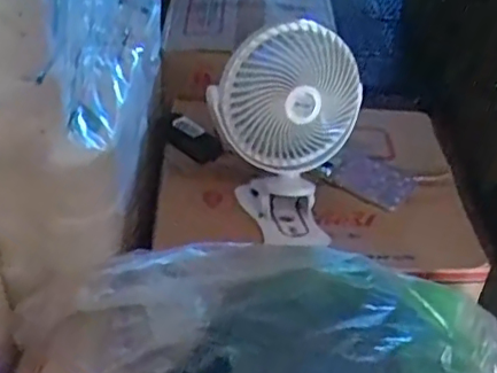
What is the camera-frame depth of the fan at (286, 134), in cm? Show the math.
Edges: (284, 22), (284, 245)
Real size across the line of sight ≈ 27.3 cm
Size in the image = 245 - 22 = 223 px
Focal length ≈ 660 px
Distance = focal length × real size / size in the image = 660 × 27.3 / 223 = 80.8 cm
